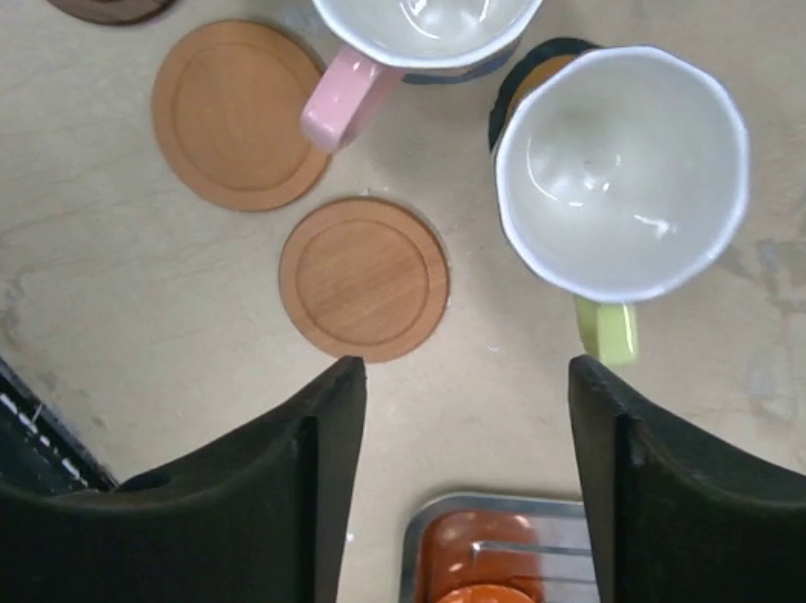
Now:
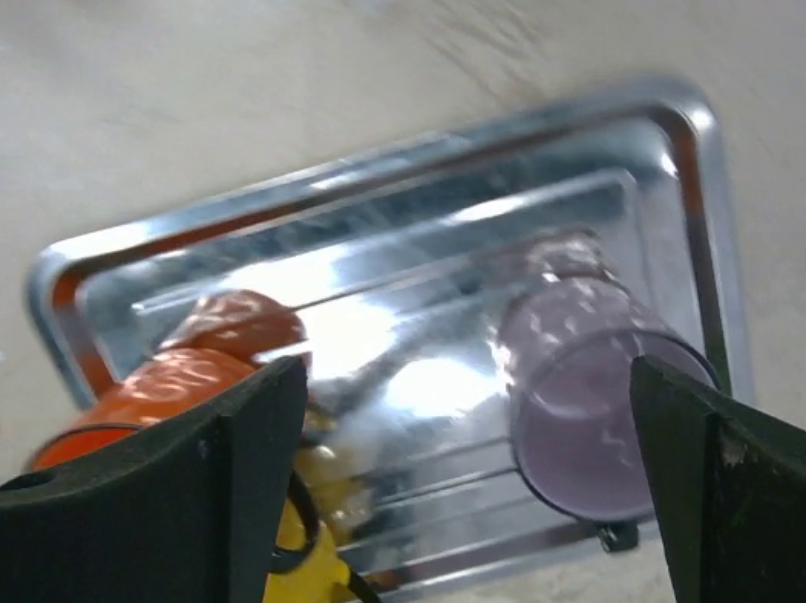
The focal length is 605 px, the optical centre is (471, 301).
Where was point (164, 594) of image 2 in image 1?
on the gripper
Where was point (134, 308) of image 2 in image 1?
[477, 543]
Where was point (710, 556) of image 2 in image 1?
on the gripper
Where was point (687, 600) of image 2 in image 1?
on the gripper
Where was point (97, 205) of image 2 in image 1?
[496, 469]
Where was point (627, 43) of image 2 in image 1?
out of view
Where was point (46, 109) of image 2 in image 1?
[501, 397]
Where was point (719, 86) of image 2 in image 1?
out of view
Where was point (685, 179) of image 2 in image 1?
out of view
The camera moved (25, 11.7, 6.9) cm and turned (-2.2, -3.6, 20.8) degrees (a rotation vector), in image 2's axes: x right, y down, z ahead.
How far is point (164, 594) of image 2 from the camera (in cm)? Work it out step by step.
Match in image 1: it moves with the camera, so can't triangulate
Estimated depth ~ 8.0 cm
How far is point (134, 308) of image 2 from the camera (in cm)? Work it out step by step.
Match in image 1: (477, 543)
Lens distortion: small
Without the rotation = (477, 543) rotated by (2.2, 3.6, -20.8) degrees = (595, 494)
Parallax in x = 595 - 134 = 461 px
Pixels from centre = 595 - 471 = 124 px
Depth = (focal length * move right - pixels from centre * move ahead) / parallax = (605 * 25 - 124 * 6.9) / 461 = (15125 - 855.6) / 461 = 14269.4 / 461 = 31.0 cm
